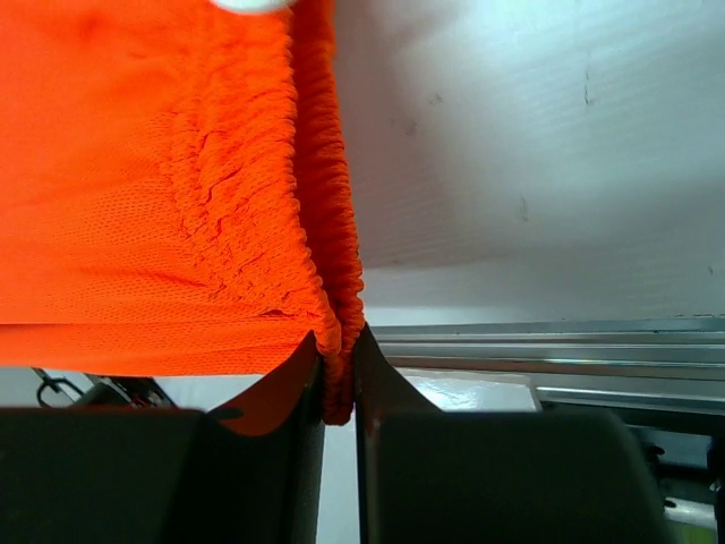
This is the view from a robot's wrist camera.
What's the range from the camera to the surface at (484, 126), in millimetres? 158 mm.
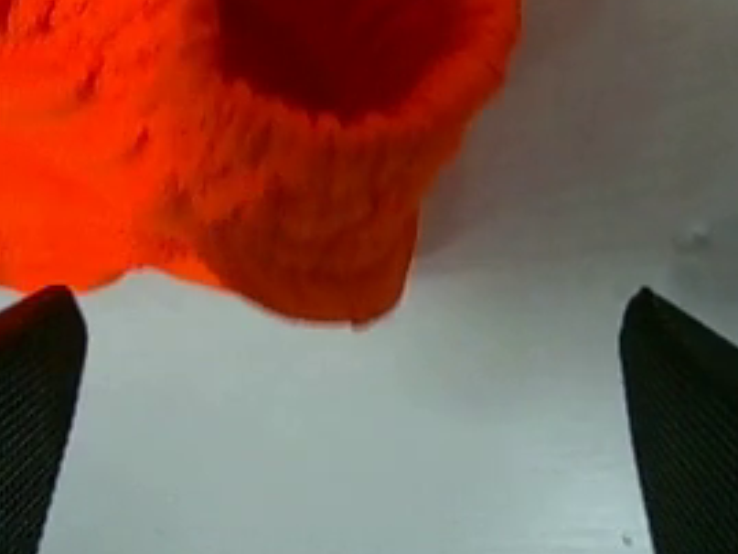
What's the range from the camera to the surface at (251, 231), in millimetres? 126 mm.
